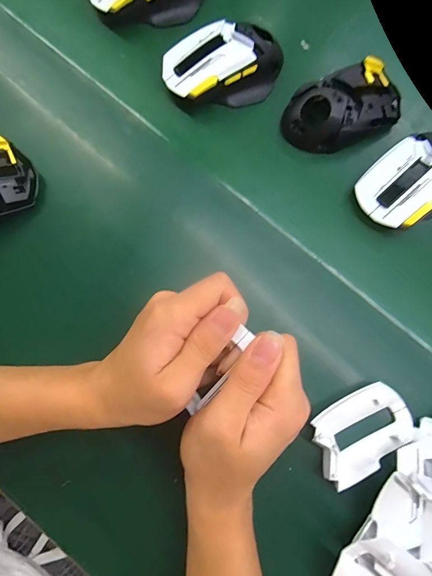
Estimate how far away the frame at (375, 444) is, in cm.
28.0
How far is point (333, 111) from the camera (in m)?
0.320
